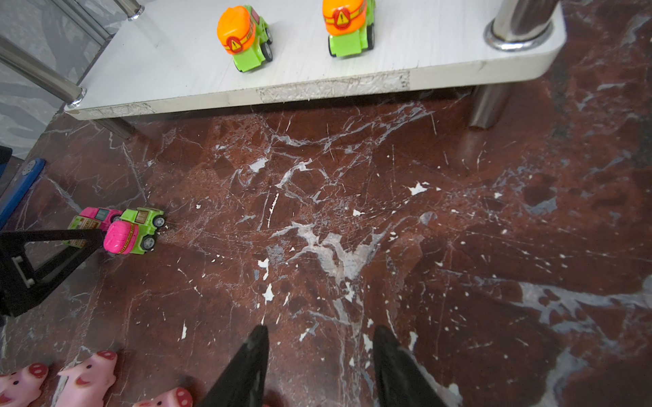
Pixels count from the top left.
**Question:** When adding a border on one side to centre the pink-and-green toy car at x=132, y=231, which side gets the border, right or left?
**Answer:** Left

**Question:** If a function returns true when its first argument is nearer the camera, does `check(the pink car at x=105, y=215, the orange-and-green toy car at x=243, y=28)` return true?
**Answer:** No

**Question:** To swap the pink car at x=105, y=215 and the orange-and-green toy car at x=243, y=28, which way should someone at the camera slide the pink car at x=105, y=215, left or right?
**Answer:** Right

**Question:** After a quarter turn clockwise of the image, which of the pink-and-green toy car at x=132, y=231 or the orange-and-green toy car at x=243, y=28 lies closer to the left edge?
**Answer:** The pink-and-green toy car

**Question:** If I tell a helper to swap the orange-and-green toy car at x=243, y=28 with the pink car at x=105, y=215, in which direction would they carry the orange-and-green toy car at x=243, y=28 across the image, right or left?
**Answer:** Left

